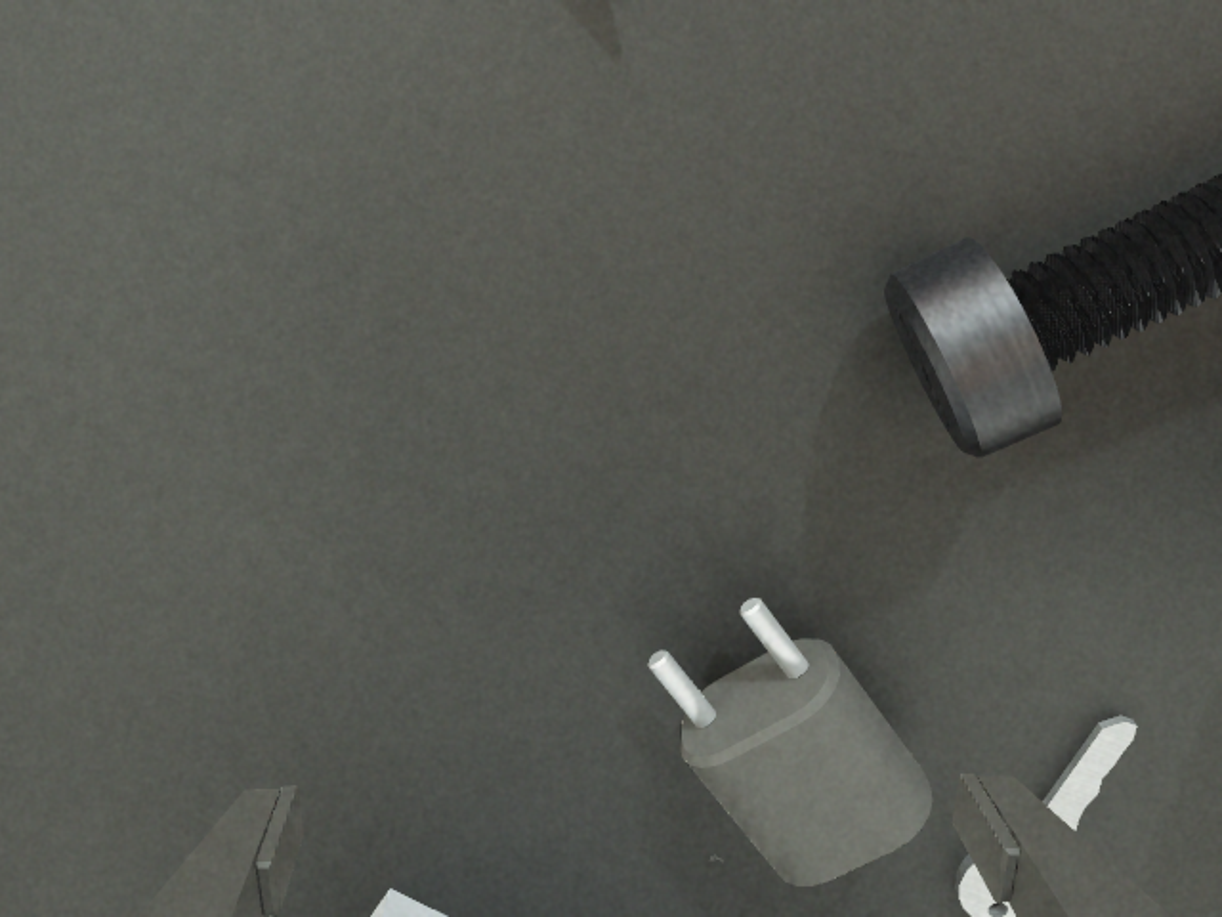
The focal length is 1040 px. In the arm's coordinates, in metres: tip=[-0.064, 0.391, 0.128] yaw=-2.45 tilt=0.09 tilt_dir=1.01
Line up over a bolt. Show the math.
Bolt: pixel (1114, 283)
Going straight down, the gripper lands at: (631, 586)
Error right in the picture: about 0.065 m
Error up in the picture: about 0.062 m
Picture right, in the arm's axes = (cos(yaw), sin(yaw)) = (cos(-2.45), sin(-2.45)) = (-0.770, -0.638)
Picture up, in the arm's axes = (-sin(yaw), cos(yaw)) = (0.638, -0.770)
Move = error right * picture right + error up * picture up = 0.065 * (-0.770, -0.638) + 0.062 * (0.638, -0.770) = (-0.010, -0.089) m
New position = tip + move = (-0.064, 0.391) + (-0.010, -0.089) = (-0.074, 0.302) m
Distance to move = sqrt((-0.010)^2 + (-0.089)^2) = 0.090 m
Lined up before the move (within 0.02 m)? 0.090 >= 0.02, so no
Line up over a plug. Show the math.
Plug: pixel (799, 755)
Going straight down, the gripper lands at: (631, 586)
Error right in the picture: about 0.028 m
Error up in the picture: about -0.018 m
Picture right, in the arm's axes = (cos(yaw), sin(yaw)) = (cos(-2.45), sin(-2.45)) = (-0.770, -0.638)
Picture up, in the arm's axes = (-sin(yaw), cos(yaw)) = (0.638, -0.770)
Move = error right * picture right + error up * picture up = 0.028 * (-0.770, -0.638) + (-0.018) * (0.638, -0.770) = (-0.033, -0.004) m
New position = tip + move = (-0.064, 0.391) + (-0.033, -0.004) = (-0.097, 0.387) m
Distance to move = sqrt((-0.033)^2 + (-0.004)^2) = 0.033 m
Lined up before the move (within 0.02 m)? 0.033 >= 0.02, so no
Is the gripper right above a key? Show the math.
Key: pixel (1062, 801)
Going straight down, the gripper lands at: (631, 586)
Error right in the picture: about 0.082 m
Error up in the picture: about -0.043 m
Picture right, in the arm's axes = (cos(yaw), sin(yaw)) = (cos(-2.45), sin(-2.45)) = (-0.770, -0.638)
Picture up, in the arm's axes = (-sin(yaw), cos(yaw)) = (0.638, -0.770)
Move = error right * picture right + error up * picture up = 0.082 * (-0.770, -0.638) + (-0.043) * (0.638, -0.770) = (-0.091, -0.019) m
New position = tip + move = (-0.064, 0.391) + (-0.091, -0.019) = (-0.155, 0.372) m
Distance to move = sqrt((-0.091)^2 + (-0.019)^2) = 0.093 m
Lined up (within 0.02 m)? 0.093 >= 0.02, so no
